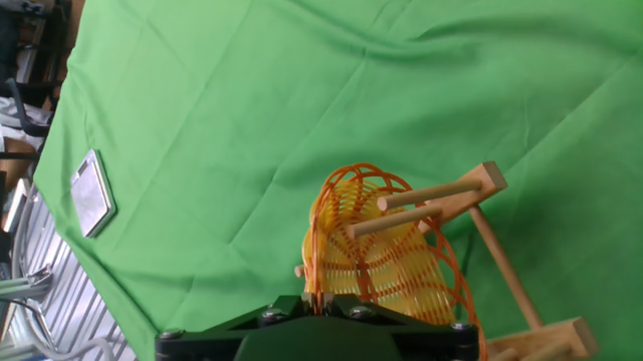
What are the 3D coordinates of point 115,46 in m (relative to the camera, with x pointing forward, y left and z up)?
(0.744, 0.342, 0.212)

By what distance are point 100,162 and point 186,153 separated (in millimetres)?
236

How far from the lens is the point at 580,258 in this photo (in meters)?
0.333

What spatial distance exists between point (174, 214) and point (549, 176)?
49.4cm

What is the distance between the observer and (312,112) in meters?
0.490

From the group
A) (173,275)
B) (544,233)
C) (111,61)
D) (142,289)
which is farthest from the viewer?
(111,61)

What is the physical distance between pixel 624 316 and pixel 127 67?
71.5 centimetres

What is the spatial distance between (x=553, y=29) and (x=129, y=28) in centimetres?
62.0

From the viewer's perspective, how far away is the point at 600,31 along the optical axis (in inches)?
12.71

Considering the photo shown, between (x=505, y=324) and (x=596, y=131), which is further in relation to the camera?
(x=505, y=324)

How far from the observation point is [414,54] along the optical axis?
41.4 cm

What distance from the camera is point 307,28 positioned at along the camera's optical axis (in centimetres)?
49.3

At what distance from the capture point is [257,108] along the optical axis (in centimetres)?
54.3

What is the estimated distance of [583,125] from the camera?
1.085 feet

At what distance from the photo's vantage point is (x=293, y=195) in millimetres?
508

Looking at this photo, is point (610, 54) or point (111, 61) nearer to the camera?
point (610, 54)

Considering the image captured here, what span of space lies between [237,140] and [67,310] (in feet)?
1.895

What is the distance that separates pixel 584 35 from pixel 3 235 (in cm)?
129.5

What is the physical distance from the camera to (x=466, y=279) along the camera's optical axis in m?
0.385

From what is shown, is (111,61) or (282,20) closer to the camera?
(282,20)

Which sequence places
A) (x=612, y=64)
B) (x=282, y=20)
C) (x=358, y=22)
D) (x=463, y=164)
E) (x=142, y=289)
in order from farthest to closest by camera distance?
(x=142, y=289) > (x=282, y=20) > (x=358, y=22) > (x=463, y=164) > (x=612, y=64)

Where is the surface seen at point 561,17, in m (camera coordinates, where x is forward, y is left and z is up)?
(0.338, -0.175, 0.118)

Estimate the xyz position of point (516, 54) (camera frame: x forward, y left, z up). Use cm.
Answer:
(35.9, -15.1, 9.6)
